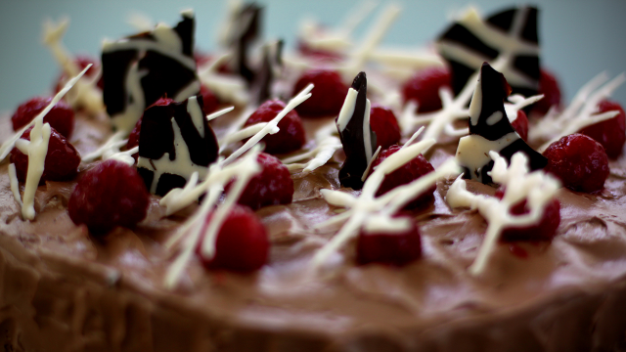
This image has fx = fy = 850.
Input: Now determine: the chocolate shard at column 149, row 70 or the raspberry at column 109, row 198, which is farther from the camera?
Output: The chocolate shard.
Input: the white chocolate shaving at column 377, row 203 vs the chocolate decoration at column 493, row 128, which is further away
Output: The chocolate decoration.
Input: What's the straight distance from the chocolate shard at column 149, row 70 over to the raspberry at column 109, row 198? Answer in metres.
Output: 0.070 m.
